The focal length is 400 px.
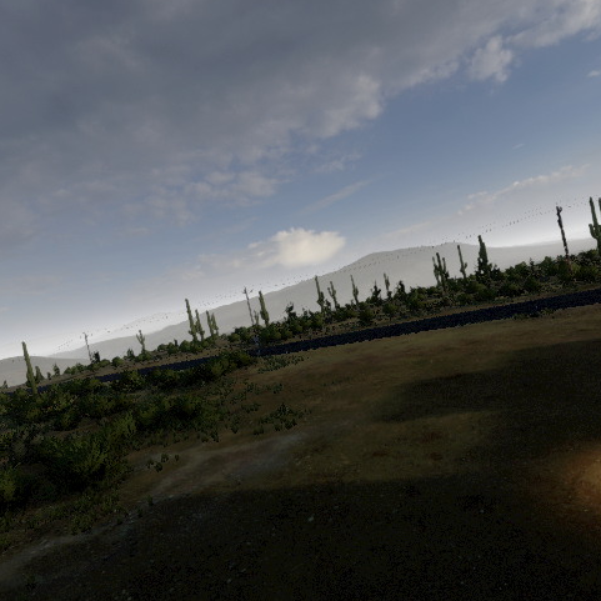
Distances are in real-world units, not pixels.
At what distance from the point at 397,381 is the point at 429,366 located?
261cm

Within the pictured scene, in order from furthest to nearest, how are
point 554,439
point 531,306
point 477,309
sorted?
point 477,309 → point 531,306 → point 554,439

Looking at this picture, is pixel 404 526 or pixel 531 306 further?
pixel 531 306

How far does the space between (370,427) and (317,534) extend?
20.4 feet

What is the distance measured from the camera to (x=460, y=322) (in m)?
33.0

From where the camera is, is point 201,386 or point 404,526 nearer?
point 404,526

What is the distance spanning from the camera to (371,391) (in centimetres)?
2009

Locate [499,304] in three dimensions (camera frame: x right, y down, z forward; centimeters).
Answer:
(2017, 44, 3981)

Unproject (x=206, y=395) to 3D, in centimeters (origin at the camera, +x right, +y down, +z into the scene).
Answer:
(-681, 702, 2953)

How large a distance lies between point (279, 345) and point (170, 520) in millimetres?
39022

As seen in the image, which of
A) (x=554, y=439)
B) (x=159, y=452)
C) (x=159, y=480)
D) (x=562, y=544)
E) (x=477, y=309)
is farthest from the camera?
(x=477, y=309)

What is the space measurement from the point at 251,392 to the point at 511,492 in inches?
786

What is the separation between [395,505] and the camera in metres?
9.46

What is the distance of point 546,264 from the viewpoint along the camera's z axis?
72.0 m

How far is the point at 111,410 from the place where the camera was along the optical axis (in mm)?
30847

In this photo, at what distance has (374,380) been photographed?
22.1 metres

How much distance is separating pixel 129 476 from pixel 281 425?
660 cm

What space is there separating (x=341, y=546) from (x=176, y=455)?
10867 millimetres

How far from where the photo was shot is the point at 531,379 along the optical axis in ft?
52.1

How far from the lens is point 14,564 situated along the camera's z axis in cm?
1166

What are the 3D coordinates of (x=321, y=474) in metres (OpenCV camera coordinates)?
(0.68, 5.37, 12.25)

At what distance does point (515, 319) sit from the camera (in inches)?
1122
